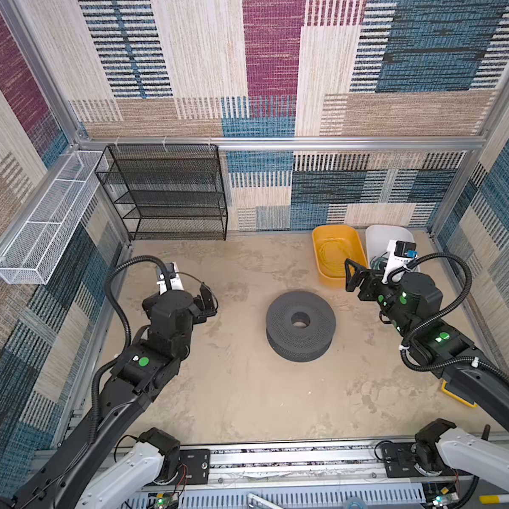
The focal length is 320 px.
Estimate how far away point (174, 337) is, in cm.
54.5
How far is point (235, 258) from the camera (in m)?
1.165
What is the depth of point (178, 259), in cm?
116.7
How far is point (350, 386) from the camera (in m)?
0.863
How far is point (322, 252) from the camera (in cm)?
115.4
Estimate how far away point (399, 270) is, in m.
0.633
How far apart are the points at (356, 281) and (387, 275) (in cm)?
6.3
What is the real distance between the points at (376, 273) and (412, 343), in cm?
15.6
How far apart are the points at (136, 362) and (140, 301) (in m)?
0.574
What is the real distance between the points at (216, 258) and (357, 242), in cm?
50.7
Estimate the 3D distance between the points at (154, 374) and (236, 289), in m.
0.589
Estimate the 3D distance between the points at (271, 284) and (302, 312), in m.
0.189
